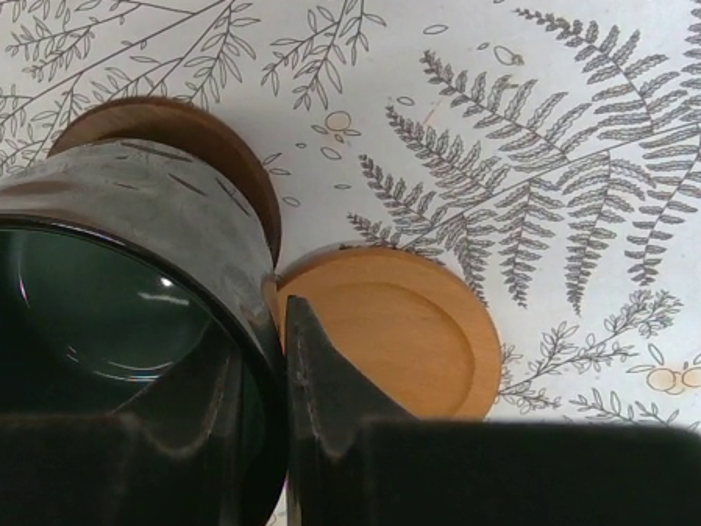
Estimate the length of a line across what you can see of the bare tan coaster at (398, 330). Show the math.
True size ≈ 8.2 cm
Opposite edges: (300, 265), (500, 382)
Apparent size = sqrt((500 - 300)^2 + (382 - 265)^2) = 232 px
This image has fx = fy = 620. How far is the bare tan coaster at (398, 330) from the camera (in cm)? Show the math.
Depth = focal length * true size / apparent size = 620 * 8.2 / 232 = 21.9 cm
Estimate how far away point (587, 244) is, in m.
0.199
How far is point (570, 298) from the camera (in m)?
0.207
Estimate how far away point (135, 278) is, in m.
0.173
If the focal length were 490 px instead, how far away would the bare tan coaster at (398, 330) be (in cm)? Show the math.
Depth = focal length * true size / apparent size = 490 * 8.2 / 232 = 17.3 cm
